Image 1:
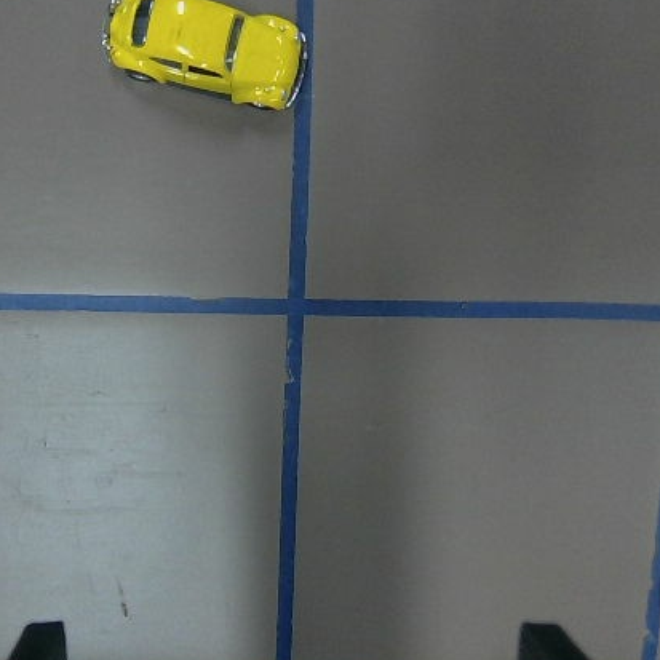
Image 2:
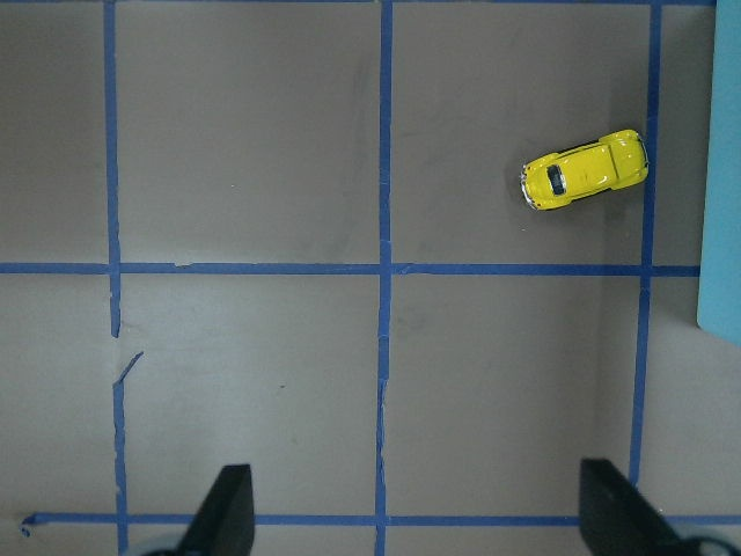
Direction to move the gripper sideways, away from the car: left.
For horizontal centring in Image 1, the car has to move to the right.
